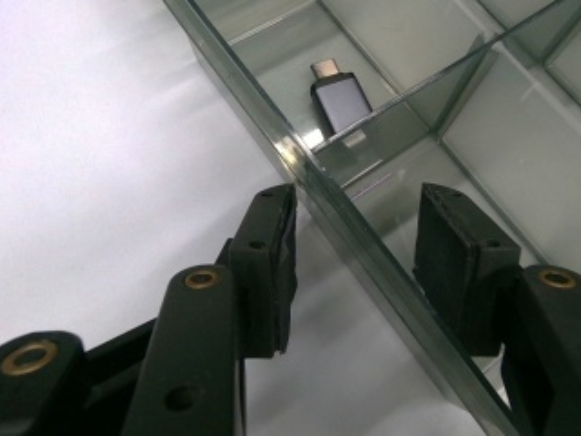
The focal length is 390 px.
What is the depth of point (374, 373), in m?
0.101
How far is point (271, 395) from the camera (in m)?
0.098
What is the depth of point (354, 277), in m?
0.108
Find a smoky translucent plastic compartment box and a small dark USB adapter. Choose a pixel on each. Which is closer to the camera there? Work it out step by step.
Smoky translucent plastic compartment box: at (545, 99), depth ≈ 7.9 cm
Small dark USB adapter: at (342, 104), depth ≈ 11.4 cm
Depths: 7.9 < 11.4
Closer to the camera: smoky translucent plastic compartment box
